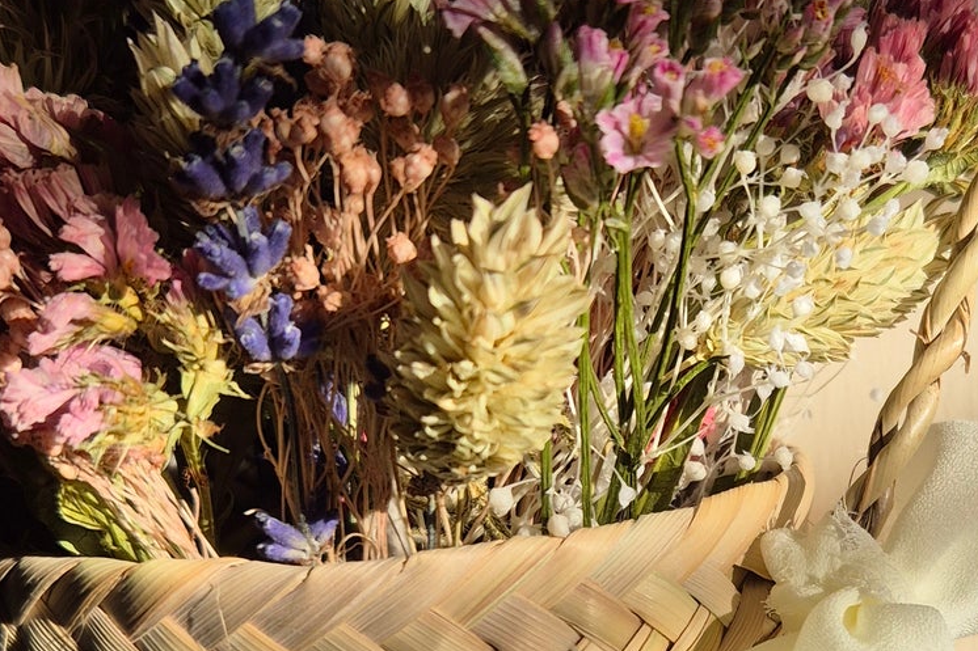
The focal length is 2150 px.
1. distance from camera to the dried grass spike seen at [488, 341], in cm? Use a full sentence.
Relative to the camera, the dried grass spike seen at [488, 341] sits at a depth of 27.4 cm.
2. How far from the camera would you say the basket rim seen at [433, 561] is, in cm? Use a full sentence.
Along the camera's viewing axis, the basket rim seen at [433, 561] is 29.7 cm out.
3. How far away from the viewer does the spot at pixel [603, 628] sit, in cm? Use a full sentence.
Measured from the camera, the spot at pixel [603, 628] is 30.6 cm away.
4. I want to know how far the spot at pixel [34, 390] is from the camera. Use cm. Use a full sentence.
The estimated depth of the spot at pixel [34, 390] from the camera is 28.7 cm.
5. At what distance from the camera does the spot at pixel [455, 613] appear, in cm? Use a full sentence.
The distance between the lens and the spot at pixel [455, 613] is 29.7 cm.
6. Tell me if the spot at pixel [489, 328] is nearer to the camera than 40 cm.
Yes
